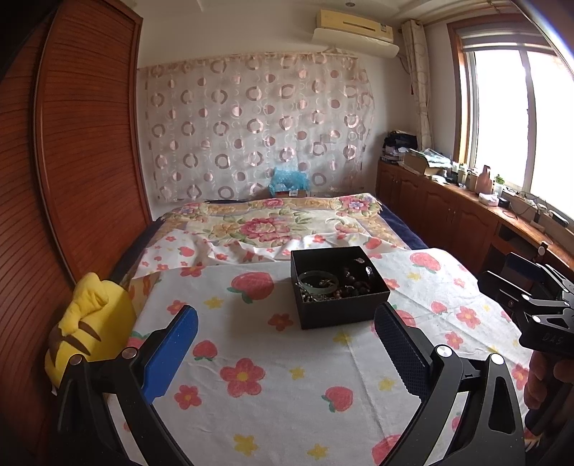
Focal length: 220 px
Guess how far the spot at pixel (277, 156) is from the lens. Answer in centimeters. 201.7
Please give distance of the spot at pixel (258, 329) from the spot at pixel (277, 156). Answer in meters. 1.973
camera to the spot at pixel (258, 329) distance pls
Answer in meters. 0.298
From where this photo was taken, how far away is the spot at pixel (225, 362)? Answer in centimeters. 24.8
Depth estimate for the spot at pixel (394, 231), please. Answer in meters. 1.141
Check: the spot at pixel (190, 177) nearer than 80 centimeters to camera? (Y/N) N
